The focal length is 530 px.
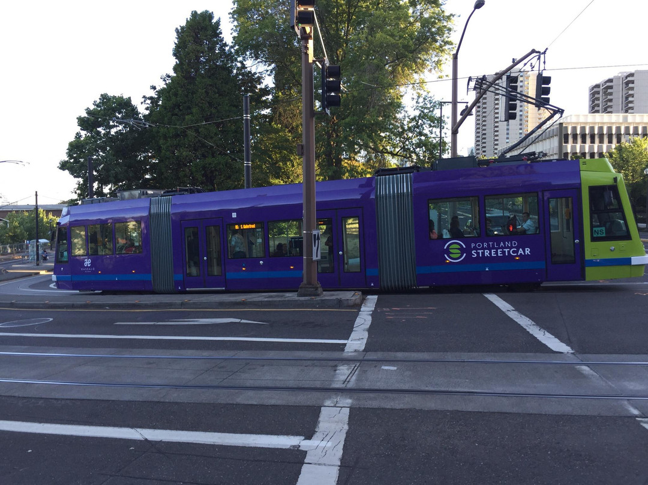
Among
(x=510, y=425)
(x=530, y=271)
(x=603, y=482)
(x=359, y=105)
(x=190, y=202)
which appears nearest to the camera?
(x=603, y=482)

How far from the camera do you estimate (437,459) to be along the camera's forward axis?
14.4 feet

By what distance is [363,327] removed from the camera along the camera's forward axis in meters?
9.88

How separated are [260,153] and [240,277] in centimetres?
1699

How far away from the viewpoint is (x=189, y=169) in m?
33.2

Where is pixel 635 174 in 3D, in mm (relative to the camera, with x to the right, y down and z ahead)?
(35401, -7734, 60344)

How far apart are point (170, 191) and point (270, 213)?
4.77m

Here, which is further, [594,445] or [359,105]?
[359,105]

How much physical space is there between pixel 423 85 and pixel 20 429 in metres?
25.9

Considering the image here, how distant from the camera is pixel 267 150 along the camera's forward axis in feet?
105

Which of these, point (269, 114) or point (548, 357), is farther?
point (269, 114)

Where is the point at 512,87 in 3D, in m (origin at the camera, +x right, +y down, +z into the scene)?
(5.67, -4.65, 15.98)

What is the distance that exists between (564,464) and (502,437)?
0.63 metres

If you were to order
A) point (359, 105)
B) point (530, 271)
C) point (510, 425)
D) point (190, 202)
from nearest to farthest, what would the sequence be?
point (510, 425) < point (530, 271) < point (190, 202) < point (359, 105)

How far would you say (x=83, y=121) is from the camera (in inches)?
1489

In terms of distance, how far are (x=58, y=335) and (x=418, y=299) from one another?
316 inches

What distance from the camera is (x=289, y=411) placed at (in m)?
5.69

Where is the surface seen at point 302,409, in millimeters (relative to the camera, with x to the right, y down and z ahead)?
(-237, 1799, 5742)

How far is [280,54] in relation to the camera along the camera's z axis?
29453 millimetres

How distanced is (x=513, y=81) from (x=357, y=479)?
575 inches

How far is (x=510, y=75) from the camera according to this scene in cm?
1616

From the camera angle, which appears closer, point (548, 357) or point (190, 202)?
point (548, 357)

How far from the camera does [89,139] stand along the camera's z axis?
37.1m
